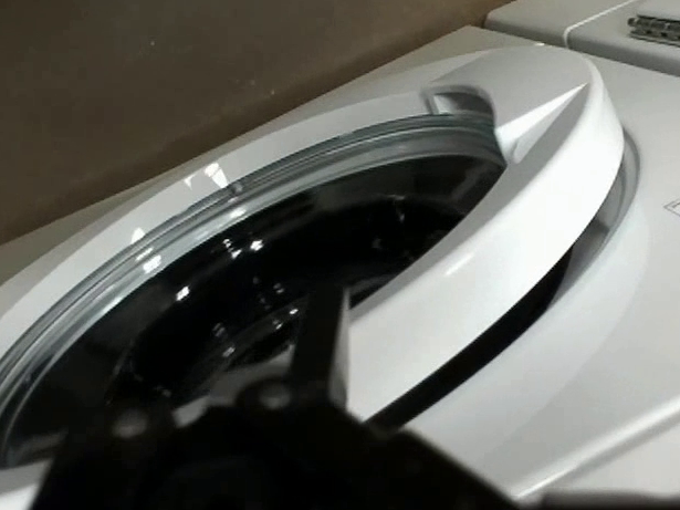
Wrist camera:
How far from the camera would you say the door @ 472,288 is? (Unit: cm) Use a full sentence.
From where the picture was taken, the door @ 472,288 is about 37 centimetres away.

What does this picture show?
A dark gripper is in front of a white front-loading machine, like a washer or dryer, whose round door has a see-through middle and stands slightly ajar.

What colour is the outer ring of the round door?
The outer ring is white.

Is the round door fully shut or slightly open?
The round door is slightly open.

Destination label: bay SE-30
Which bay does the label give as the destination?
The label gives bay SE-30.

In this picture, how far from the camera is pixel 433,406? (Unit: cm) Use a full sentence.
The camera sees pixel 433,406 at a depth of 36 centimetres.

